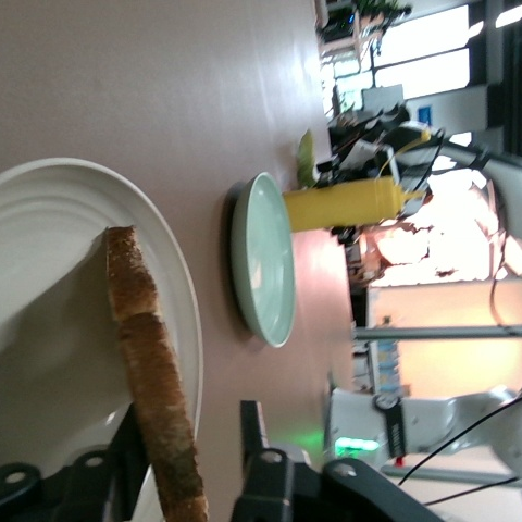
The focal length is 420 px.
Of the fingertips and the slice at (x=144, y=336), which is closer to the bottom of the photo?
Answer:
the fingertips
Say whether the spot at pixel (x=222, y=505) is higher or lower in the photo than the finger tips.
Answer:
lower
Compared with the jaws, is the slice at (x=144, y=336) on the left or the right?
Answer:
left
